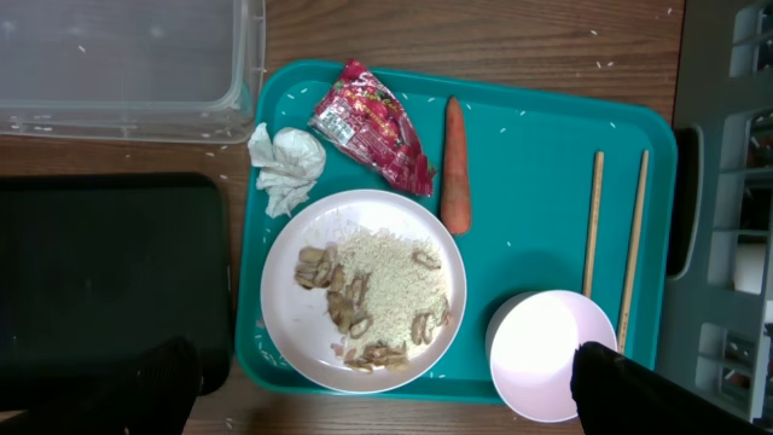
Prompt: To crop the white tissue out of this picture while leaving the orange carrot in, which edge, right or left, should the crop come from?
Options: left | right
Response: left

Prompt: If the box drawn around the white tissue is expanded until it covers the orange carrot too, which vertical edge of the box stays where it was, the left or right one?
Options: left | right
Response: left

Prompt: If a loop walks image rows from top to bottom, which of the orange carrot or the crinkled red snack wrapper does it hit first?
Options: the orange carrot | the crinkled red snack wrapper
Response: the crinkled red snack wrapper

Prompt: Printing this photo line by line beginning at the top, would the crinkled red snack wrapper start printing earlier than the orange carrot?
Options: yes | no
Response: yes

